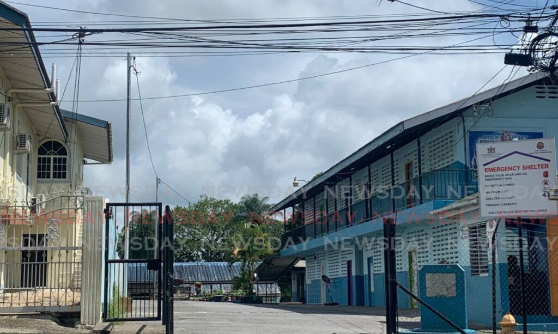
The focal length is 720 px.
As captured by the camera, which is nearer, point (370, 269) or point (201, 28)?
point (201, 28)

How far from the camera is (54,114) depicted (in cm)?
2183

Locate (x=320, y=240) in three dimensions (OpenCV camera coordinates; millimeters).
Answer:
(1827, 3243, 31984)

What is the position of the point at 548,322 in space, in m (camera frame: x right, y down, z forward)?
(6.01, 3.48, 16.06)

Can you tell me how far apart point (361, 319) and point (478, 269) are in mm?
3460

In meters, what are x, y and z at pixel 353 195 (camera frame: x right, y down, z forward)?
(3.23, 1.22, 31.02)

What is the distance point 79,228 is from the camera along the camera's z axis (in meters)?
18.6

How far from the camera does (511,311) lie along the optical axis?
54.4 feet

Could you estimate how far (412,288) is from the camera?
23.7 m

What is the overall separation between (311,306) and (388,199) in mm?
7307

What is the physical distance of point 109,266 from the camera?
12.8 metres

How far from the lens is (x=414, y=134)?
23.2 meters

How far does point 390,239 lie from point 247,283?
32.4 metres

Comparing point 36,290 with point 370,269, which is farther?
point 370,269

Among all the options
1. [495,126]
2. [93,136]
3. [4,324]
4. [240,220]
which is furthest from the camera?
[240,220]

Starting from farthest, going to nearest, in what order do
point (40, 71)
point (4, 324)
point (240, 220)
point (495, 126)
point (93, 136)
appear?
point (240, 220) > point (93, 136) > point (495, 126) > point (40, 71) > point (4, 324)

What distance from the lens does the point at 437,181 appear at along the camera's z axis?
20.4m

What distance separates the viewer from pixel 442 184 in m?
20.3

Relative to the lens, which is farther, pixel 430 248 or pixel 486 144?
pixel 430 248

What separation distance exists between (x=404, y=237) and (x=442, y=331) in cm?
1202

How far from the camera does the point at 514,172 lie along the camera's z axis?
1280cm

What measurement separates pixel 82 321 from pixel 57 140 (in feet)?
46.5

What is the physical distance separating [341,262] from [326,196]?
3075 millimetres
